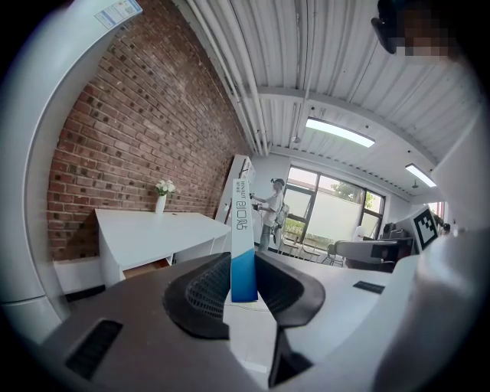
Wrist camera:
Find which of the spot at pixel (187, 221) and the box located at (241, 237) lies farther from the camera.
Farther: the spot at pixel (187, 221)
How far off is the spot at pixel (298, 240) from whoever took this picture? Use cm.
About 307.4 cm.
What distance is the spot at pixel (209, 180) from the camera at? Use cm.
174.7 cm.
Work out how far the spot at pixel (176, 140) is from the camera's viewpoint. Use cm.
97.7 cm, roughly.
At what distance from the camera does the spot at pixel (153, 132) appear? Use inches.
The spot at pixel (153, 132) sits about 29.0 in away.
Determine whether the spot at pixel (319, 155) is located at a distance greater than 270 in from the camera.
no
